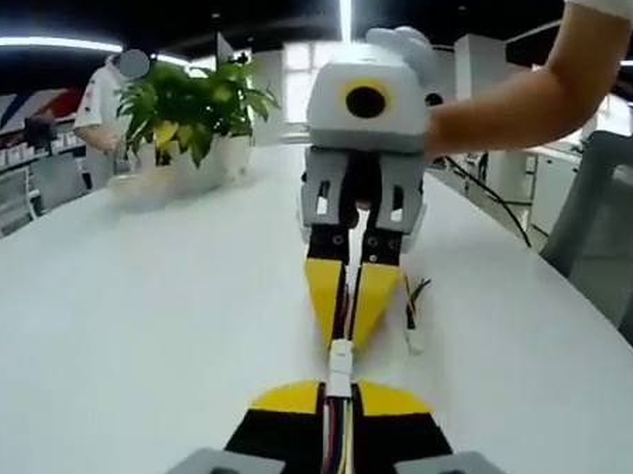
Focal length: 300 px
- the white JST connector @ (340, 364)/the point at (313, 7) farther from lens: point at (313, 7)
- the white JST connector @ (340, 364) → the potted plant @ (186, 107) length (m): 0.59
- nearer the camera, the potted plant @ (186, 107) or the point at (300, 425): point at (300, 425)
